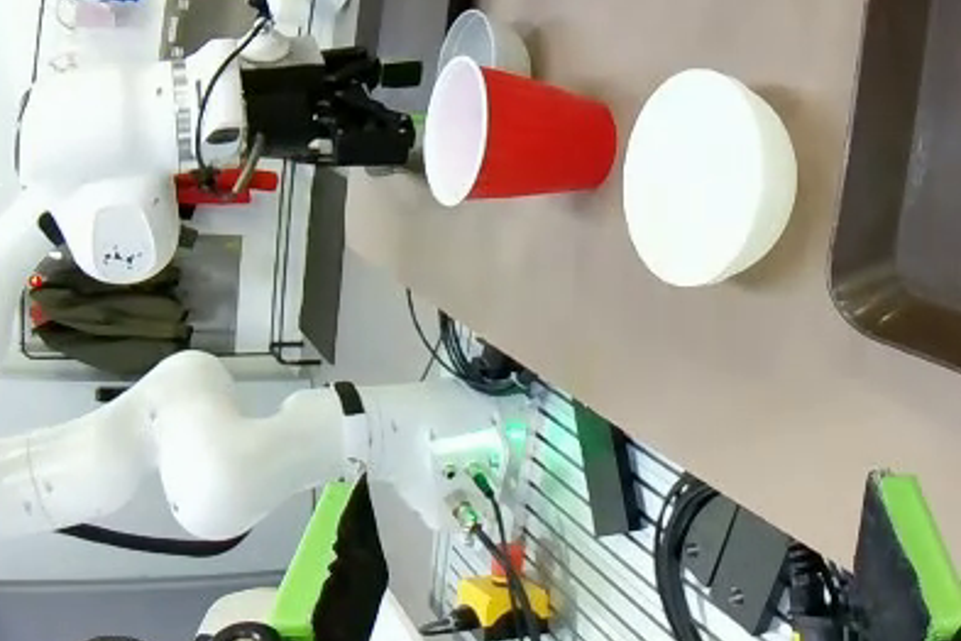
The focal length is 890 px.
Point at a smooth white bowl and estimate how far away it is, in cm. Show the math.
Pixel: (712, 155)
Endpoints: (710, 72), (710, 282)
Size in pixels = 282 - 72 = 210 px
Physical size ~ 10.5 cm
Distance = focal length * physical size / size in pixels = 890 * 10.5 / 210 = 44.5 cm
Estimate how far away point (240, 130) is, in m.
0.598
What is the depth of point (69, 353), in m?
3.683
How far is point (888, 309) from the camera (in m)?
0.383
